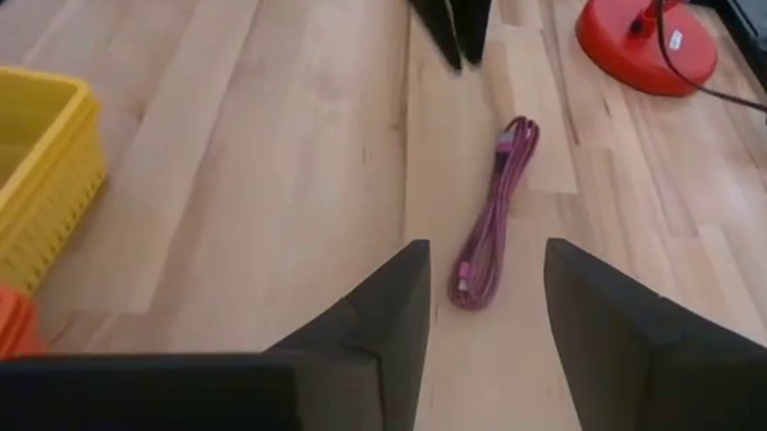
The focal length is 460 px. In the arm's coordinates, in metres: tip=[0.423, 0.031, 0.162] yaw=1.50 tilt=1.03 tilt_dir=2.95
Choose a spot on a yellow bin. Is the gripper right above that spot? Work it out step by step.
Yellow bin: at (51, 154)
Going straight down, the gripper lands at: (407, 411)
Error right in the image ≈ -0.187 m
Error up in the image ≈ 0.092 m
Image right, in the arm's axes = (cos(yaw), sin(yaw)) = (cos(1.50), sin(1.50)) = (0.071, 0.997)
Image up, in the arm's axes = (-sin(yaw), cos(yaw)) = (-0.997, 0.071)
Move = error right * image right + error up * image up = -0.187 * (0.071, 0.997) + 0.092 * (-0.997, 0.071) = (-0.105, -0.180) m
New position = tip + move = (0.423, 0.031) + (-0.105, -0.180) = (0.318, -0.149) m
Length of the move = sqrt((-0.105)^2 + (-0.180)^2) = 0.208 m
Lined up (within 0.02 m)? 0.208 >= 0.02, so no
